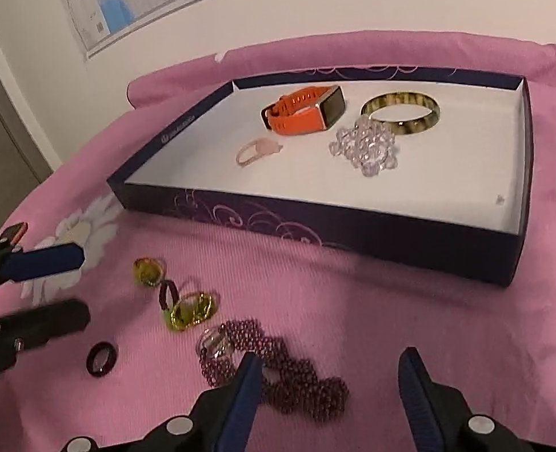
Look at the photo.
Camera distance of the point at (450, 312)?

about 0.13 metres

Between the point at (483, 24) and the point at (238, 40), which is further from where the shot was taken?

the point at (238, 40)

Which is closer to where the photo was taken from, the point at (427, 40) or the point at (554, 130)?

the point at (554, 130)

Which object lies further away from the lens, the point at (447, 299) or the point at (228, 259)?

the point at (228, 259)

